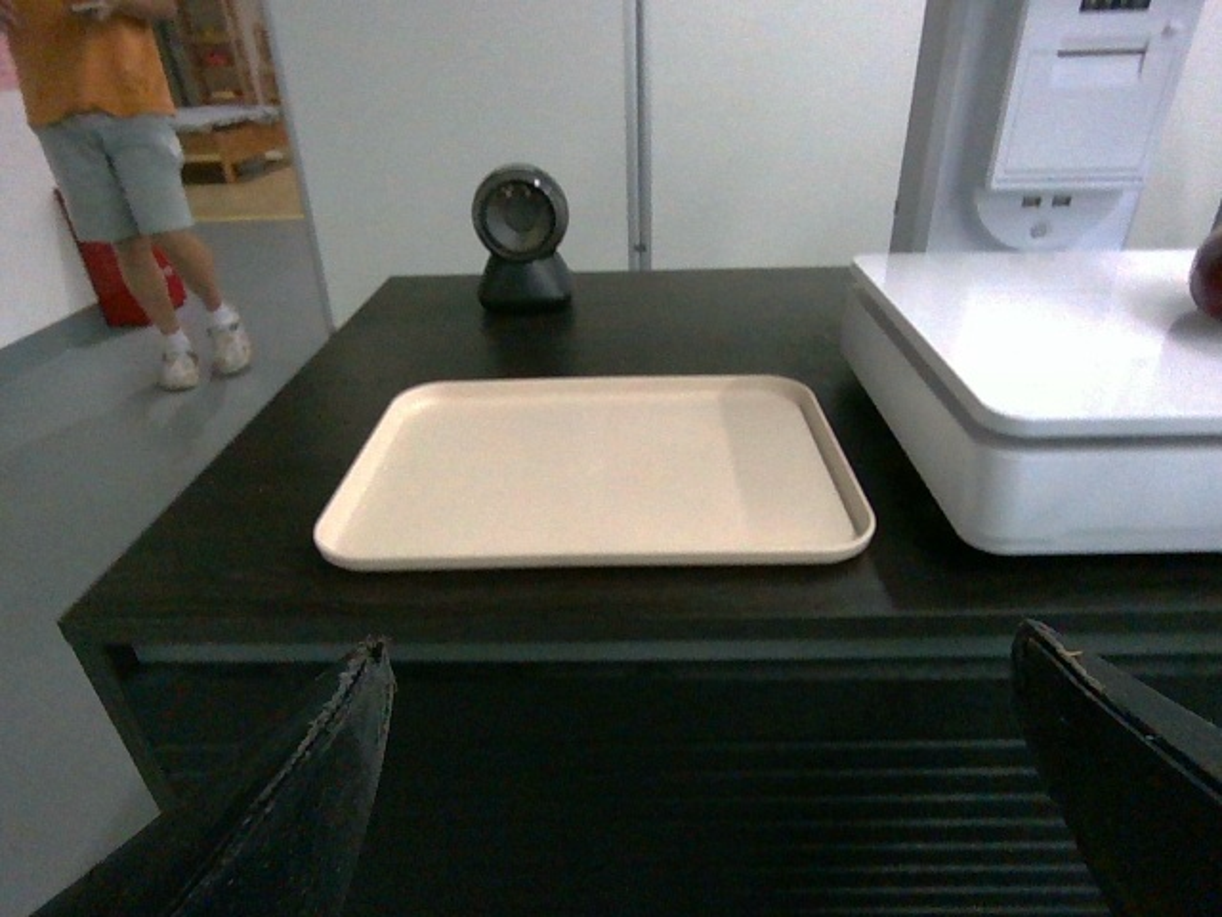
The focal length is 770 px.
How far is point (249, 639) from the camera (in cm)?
37.6
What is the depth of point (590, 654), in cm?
37.1
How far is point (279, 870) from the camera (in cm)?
6.4
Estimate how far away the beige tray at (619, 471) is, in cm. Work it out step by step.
True span ≈ 30.5 cm
Endpoints: (347, 476), (849, 467)
Span in pixels = sqrt((849 - 347)^2 + (476 - 467)^2) = 502 px
Distance = focal length * true span / span in pixels = 770 * 30.5 / 502 = 46.8 cm
